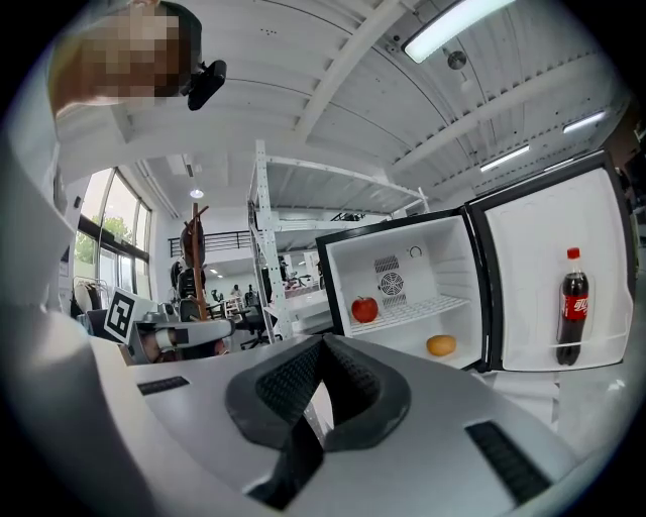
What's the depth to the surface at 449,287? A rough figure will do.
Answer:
Its depth is about 0.42 m.
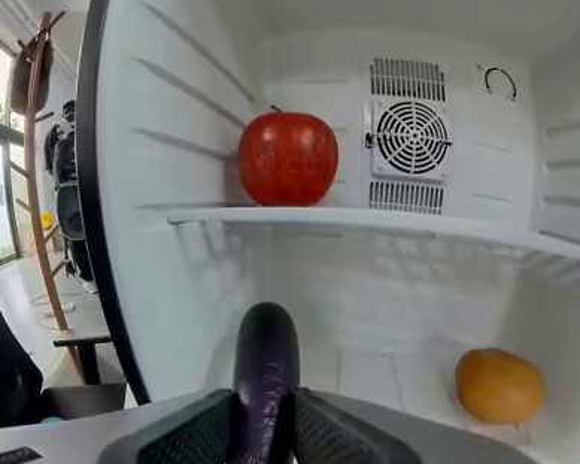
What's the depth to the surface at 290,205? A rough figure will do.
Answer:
Its depth is about 0.17 m.
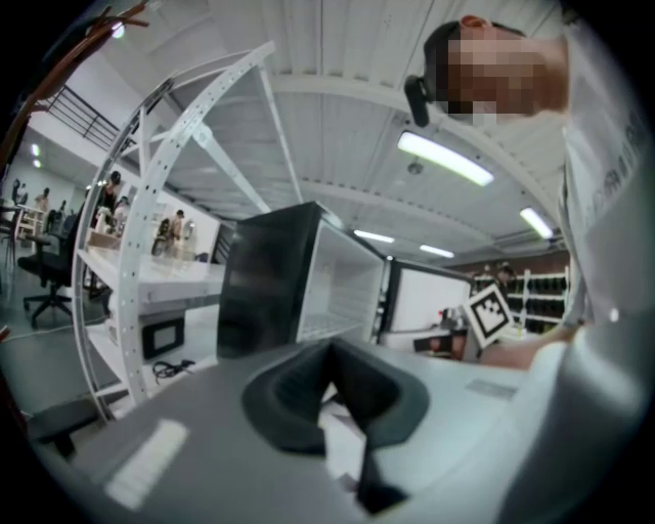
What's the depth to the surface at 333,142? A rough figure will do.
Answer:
Its depth is about 1.80 m.
